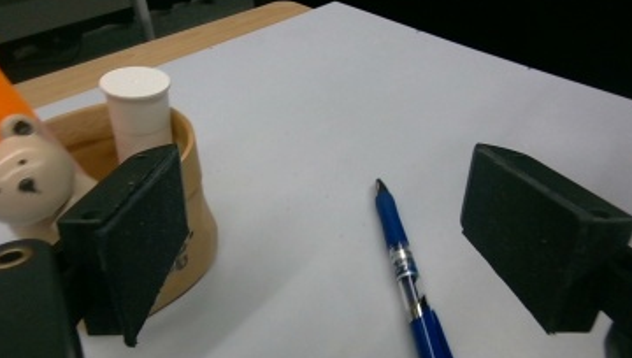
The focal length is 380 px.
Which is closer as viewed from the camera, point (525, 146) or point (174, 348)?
point (174, 348)

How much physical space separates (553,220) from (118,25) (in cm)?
238.1

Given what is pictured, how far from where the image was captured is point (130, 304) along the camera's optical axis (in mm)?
74

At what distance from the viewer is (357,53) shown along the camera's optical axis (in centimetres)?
39.5

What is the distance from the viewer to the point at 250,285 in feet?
0.639

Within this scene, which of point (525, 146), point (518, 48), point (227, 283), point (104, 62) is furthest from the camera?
point (518, 48)

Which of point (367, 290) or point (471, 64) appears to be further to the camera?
point (471, 64)

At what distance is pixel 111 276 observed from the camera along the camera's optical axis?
0.068 metres

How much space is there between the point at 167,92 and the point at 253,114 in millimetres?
156

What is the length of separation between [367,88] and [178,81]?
0.563ft

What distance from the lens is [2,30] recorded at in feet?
4.296

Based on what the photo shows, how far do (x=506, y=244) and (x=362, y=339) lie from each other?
0.105 m

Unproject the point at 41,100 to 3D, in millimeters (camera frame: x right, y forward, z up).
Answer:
(-257, 343, 73)

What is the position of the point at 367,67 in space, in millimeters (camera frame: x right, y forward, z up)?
(50, 374, 108)

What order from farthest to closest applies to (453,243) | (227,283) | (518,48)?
(518,48)
(453,243)
(227,283)

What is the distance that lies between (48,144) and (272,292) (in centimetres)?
12.0

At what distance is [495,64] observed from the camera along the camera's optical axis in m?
0.387

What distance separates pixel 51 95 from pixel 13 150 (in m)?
0.301

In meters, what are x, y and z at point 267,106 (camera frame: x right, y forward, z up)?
(-0.041, 0.317, 0.061)

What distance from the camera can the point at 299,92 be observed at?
33.6 cm

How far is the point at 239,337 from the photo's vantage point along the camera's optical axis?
174 mm

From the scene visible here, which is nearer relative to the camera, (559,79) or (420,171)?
(420,171)

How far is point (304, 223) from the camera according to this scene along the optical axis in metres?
0.227
